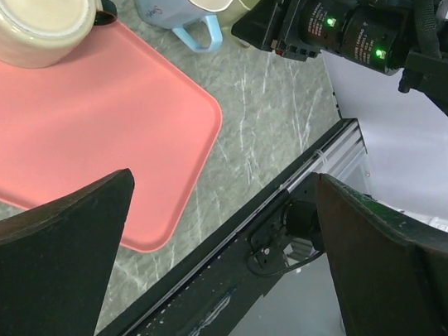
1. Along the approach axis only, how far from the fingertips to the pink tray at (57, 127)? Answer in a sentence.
The axial distance from the jaws to the pink tray at (57, 127) is 13.9 centimetres.
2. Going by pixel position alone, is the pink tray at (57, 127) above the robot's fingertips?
Yes.
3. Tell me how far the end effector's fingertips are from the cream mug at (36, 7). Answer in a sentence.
The distance from the fingertips to the cream mug at (36, 7) is 21.4 centimetres.
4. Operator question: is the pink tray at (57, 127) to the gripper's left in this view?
yes
